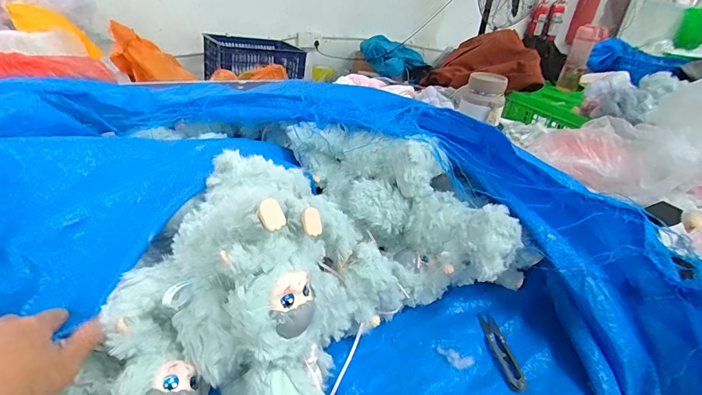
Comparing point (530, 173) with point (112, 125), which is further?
point (112, 125)

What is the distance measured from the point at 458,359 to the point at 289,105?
1.389 ft

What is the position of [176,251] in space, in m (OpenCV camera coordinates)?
(-0.166, 0.051, 0.355)

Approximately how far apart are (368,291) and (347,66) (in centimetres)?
224.9

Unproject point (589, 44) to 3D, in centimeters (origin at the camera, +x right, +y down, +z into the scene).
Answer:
(73.3, -46.9, 114.3)

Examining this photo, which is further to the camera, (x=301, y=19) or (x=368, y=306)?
(x=301, y=19)

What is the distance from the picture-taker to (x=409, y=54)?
2.42 metres

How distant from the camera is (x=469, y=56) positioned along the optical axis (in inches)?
50.97

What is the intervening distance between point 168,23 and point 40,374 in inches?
84.50

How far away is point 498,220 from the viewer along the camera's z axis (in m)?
0.43

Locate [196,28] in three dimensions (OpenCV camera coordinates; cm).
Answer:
(-86.0, -93.6, 206.9)

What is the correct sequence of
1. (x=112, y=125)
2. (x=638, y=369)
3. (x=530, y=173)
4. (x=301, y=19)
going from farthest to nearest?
(x=301, y=19), (x=112, y=125), (x=530, y=173), (x=638, y=369)

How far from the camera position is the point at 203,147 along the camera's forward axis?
511 millimetres

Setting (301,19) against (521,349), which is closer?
(521,349)

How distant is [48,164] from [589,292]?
0.64 metres

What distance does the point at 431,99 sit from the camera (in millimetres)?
1055

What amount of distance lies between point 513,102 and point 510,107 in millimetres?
24

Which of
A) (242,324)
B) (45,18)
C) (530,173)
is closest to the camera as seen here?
(242,324)

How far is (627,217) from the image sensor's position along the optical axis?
1.448ft

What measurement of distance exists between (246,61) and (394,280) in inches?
65.77

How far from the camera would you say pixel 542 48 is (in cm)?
134.2

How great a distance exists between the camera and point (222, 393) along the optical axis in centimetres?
34.9

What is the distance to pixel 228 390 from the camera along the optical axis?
0.35 meters
